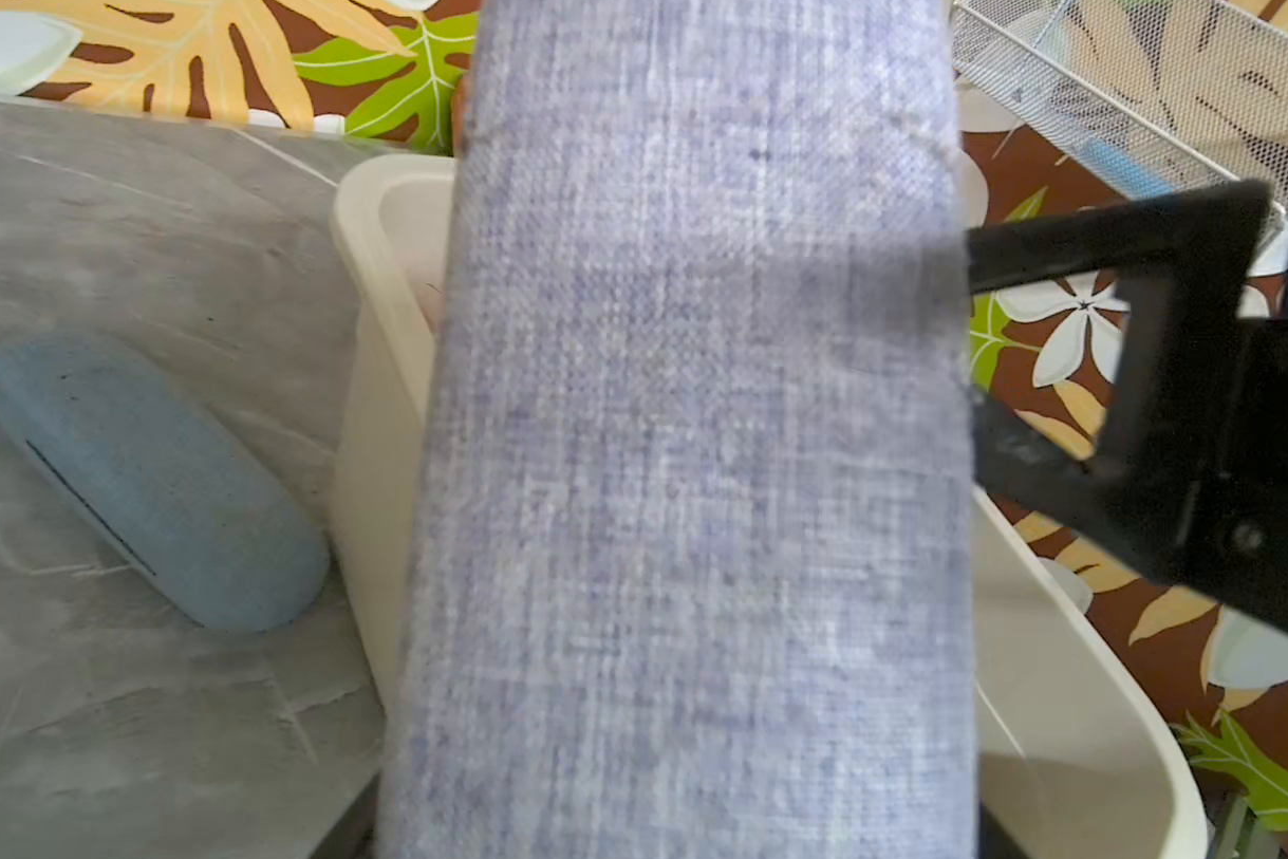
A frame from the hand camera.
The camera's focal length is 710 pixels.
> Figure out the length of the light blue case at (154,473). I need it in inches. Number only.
6.3
